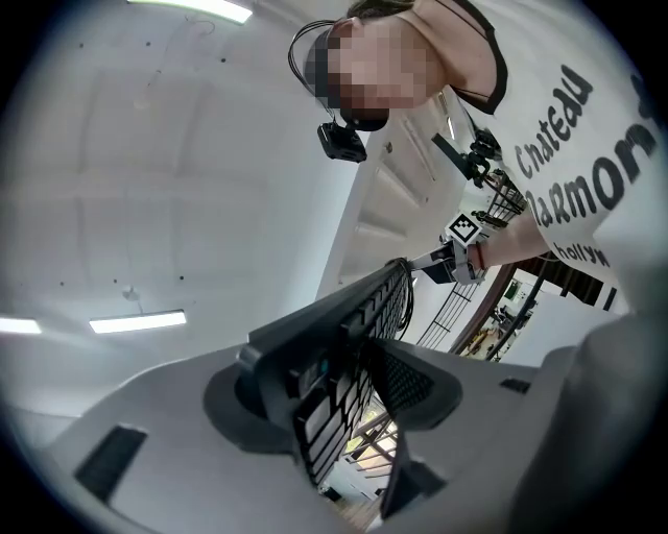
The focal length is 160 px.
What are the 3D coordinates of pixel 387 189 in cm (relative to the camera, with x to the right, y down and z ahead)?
(159.7, -221.7, 418.7)

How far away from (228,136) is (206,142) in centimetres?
29.4

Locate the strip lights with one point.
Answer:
[135,322]

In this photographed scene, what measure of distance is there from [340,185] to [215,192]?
1.738 meters

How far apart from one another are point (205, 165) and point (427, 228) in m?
7.118

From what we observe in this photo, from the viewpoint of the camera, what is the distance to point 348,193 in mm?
1239

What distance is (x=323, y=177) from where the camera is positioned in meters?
1.483

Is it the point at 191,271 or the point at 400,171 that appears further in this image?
the point at 400,171

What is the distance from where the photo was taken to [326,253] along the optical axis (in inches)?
56.87

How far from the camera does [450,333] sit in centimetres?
501.2

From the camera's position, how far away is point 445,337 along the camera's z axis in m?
5.126

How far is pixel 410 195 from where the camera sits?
499.6 centimetres

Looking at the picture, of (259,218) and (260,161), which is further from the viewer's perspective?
(259,218)

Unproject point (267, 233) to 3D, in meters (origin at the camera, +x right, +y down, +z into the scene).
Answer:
(-1.054, -0.533, 2.448)

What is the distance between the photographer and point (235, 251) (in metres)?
2.297

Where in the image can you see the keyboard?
(313,338)

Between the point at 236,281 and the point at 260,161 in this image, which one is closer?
the point at 260,161

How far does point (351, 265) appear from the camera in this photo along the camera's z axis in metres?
4.577

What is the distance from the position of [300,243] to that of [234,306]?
1947 millimetres
